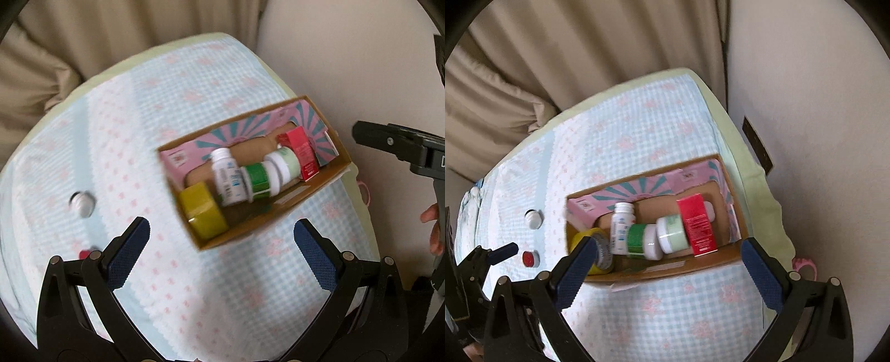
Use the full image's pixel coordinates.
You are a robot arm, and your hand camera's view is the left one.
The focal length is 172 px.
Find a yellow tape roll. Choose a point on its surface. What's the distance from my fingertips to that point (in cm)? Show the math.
Where the fingertips would meet: at (220, 220), depth: about 13.1 cm
Yellow tape roll: at (201, 213), depth: about 24.3 cm
Forward = object depth - fingertip depth = 24.3 - 13.1 = 11.2 cm
Right of the fingertips: about -2.7 cm
Down from the fingertips: about 1.9 cm
Straight-line distance = sqrt(forward^2 + right^2 + down^2) = sqrt(11.2^2 + (-2.7)^2 + 1.9^2) = 11.7 cm
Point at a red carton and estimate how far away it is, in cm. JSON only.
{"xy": [301, 153], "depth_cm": 32.2}
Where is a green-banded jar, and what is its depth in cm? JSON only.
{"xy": [257, 178], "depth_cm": 28.0}
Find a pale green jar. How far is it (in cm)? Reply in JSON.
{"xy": [286, 164], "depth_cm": 30.9}
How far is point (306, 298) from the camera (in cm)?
27.1
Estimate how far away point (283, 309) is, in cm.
26.7
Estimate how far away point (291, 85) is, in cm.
63.3
